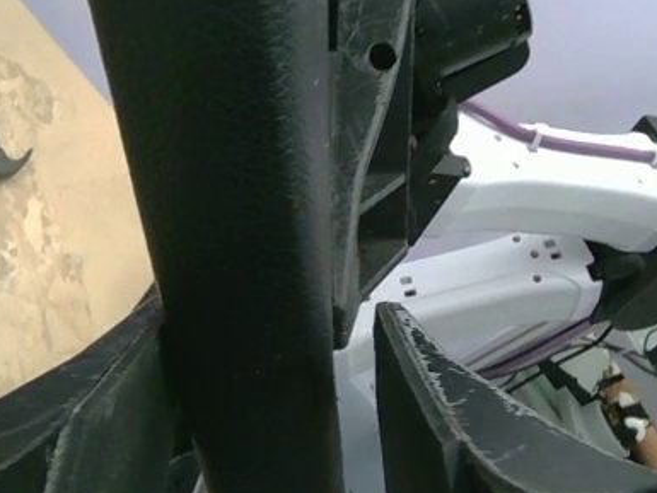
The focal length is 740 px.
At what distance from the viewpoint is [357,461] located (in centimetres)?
76.9

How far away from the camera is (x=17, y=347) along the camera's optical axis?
485 mm

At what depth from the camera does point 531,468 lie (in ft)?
0.23

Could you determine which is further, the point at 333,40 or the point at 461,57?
the point at 461,57

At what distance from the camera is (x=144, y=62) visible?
0.09 metres

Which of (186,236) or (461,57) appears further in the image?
(461,57)

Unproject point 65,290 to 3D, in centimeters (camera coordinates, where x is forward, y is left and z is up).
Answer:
(55.1, 19.8, -3.3)

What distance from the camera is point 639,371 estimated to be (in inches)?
32.59

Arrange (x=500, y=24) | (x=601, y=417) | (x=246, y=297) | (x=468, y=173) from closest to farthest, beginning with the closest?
(x=246, y=297) < (x=500, y=24) < (x=468, y=173) < (x=601, y=417)

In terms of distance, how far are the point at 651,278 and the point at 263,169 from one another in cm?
43.8

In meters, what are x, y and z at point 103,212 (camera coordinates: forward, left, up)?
(0.639, 0.198, 0.030)

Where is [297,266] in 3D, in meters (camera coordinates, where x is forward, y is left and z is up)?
(0.108, 0.005, -0.003)

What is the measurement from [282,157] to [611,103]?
0.68 metres

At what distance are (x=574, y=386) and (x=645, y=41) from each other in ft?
3.00

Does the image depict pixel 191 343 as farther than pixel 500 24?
No

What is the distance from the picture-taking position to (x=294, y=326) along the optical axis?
11.4cm

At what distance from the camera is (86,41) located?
0.73 m

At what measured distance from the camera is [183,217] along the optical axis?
4.00 inches

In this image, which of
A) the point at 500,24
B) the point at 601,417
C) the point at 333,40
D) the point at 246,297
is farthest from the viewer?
the point at 601,417

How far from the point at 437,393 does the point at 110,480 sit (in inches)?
1.67

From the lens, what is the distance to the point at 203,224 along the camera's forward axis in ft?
0.34

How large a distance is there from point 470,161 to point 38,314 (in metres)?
0.32
